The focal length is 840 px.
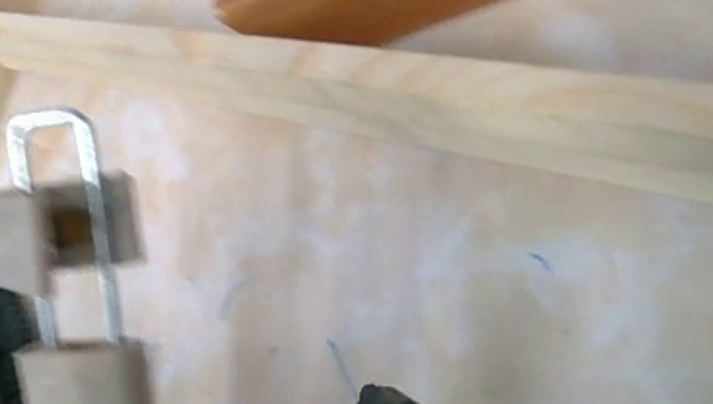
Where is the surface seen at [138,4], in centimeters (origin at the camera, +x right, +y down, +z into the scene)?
(-9.4, -8.5, 35.9)

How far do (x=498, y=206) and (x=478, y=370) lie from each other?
44 mm

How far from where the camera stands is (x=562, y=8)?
0.795 ft

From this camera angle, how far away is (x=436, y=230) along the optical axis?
0.25 metres

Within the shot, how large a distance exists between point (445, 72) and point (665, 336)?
0.257 feet

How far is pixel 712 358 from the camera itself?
0.656 feet

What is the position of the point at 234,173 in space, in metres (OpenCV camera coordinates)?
(-0.044, -0.010, 0.301)

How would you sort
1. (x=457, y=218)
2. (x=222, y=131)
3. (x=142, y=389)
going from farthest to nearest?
(x=222, y=131) > (x=457, y=218) > (x=142, y=389)

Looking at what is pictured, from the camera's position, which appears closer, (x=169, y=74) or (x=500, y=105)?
(x=500, y=105)

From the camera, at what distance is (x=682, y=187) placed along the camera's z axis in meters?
0.20

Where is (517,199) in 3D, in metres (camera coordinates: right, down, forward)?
(0.041, 0.000, 0.236)

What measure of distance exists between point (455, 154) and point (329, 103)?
1.64 inches

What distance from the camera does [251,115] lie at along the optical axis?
0.30 meters

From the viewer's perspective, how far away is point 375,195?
26.3cm

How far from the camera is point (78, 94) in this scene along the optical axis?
372 millimetres

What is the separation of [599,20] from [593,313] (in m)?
0.08

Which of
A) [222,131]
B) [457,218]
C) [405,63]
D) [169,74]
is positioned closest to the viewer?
[405,63]

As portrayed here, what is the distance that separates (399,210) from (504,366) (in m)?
0.06

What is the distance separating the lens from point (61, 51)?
305 mm

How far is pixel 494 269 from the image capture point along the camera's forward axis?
23.4 centimetres

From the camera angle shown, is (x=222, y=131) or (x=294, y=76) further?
(x=222, y=131)

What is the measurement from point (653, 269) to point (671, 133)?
0.170 ft

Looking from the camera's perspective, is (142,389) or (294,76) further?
(294,76)
